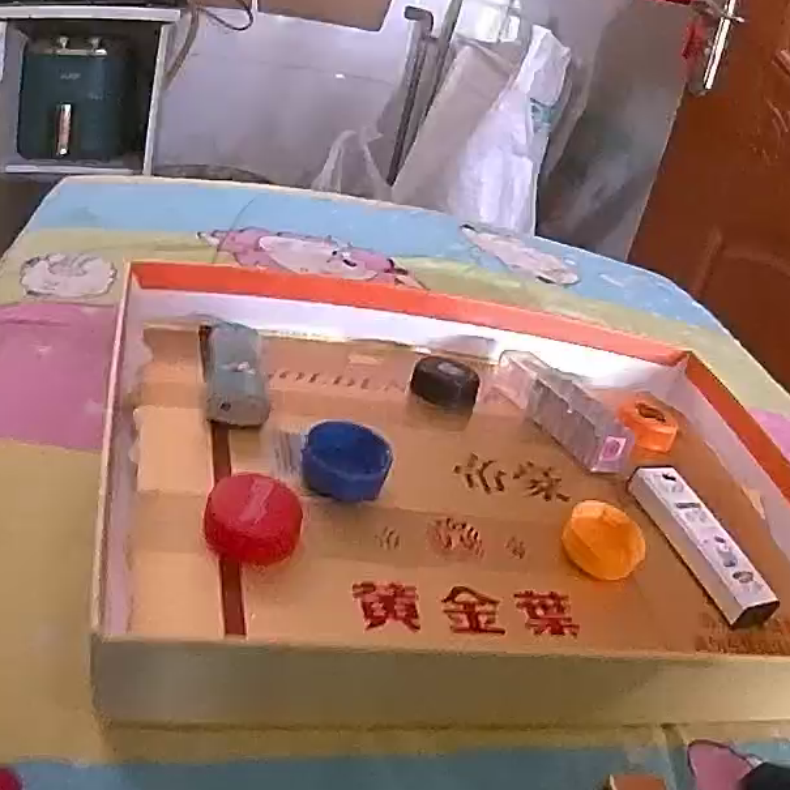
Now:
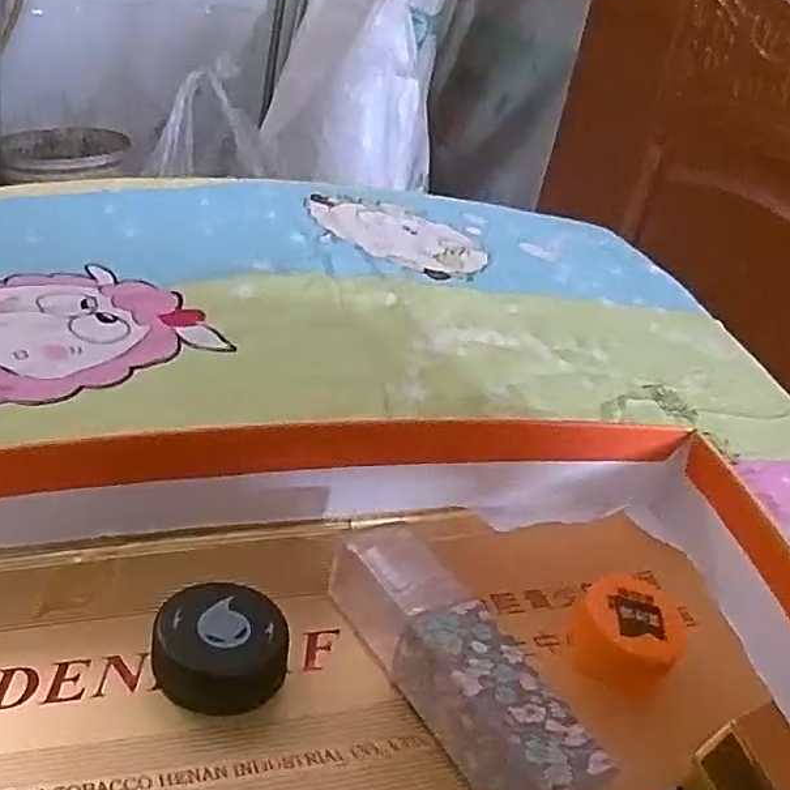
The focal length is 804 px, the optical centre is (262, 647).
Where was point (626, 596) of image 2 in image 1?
[644, 406]
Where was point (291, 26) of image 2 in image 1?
[423, 103]
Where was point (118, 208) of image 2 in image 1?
[338, 210]
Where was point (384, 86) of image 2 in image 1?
[502, 164]
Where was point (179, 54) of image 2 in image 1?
[319, 115]
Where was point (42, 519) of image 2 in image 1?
[351, 322]
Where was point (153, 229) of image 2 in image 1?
[365, 225]
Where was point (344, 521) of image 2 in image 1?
[497, 361]
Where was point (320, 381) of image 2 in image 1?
hidden
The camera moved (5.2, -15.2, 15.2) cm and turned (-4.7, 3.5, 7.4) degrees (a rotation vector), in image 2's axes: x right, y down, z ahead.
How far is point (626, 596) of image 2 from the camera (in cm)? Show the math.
In image 1: (644, 406)
Lens distortion: too large to triangulate
Estimated depth ≈ 18.9 cm
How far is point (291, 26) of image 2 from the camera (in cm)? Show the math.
In image 1: (423, 103)
Lens distortion: too large to triangulate
Estimated depth ≈ 140.0 cm
